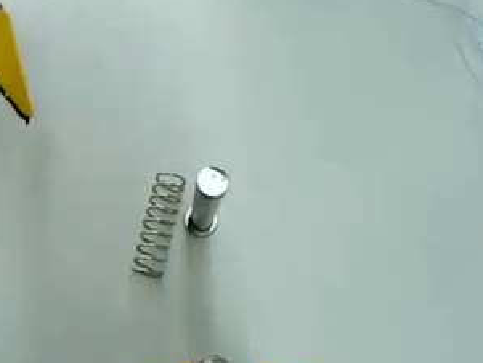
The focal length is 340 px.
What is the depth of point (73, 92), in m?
0.18
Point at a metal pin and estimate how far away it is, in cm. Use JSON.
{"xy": [212, 180], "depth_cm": 11.9}
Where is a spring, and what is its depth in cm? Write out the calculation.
Pixel: (166, 193)
Edge pixels: (146, 274), (170, 174)
Size in the image = √((170 - 146)² + (274 - 174)²) = 103 px
Real size ≈ 5.4 cm
Distance = focal length × real size / size in the image = 340 × 5.4 / 103 = 17.8 cm
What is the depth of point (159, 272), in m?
0.16
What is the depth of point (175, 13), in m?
0.21
